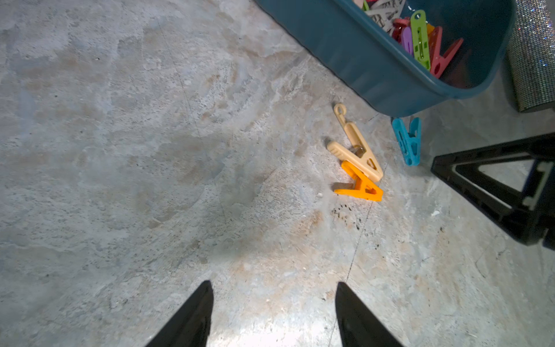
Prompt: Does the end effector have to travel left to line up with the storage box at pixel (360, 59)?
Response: No

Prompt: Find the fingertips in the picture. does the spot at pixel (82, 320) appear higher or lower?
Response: Lower

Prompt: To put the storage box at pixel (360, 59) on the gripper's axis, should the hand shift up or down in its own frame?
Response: up

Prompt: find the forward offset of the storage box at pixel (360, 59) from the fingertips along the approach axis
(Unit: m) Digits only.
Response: 0.127

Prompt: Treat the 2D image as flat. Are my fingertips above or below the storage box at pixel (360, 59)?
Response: Below

